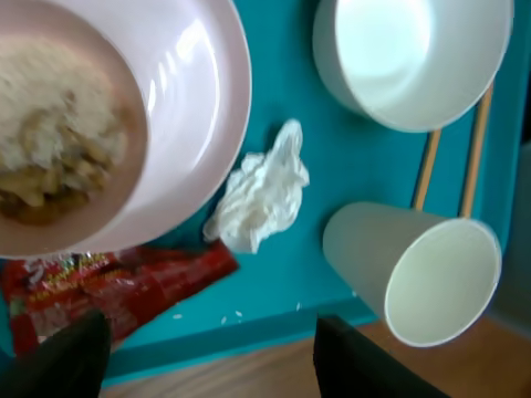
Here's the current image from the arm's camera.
If you widened the canvas to add room next to the white tissue at pixel 262,189 on the side away from the red wrapper at pixel 124,290, which edge would you extend, left or right?
right
Suppose the red wrapper at pixel 124,290 is pushed on its left side, camera view. Does it slide toward the white tissue at pixel 262,189?
yes
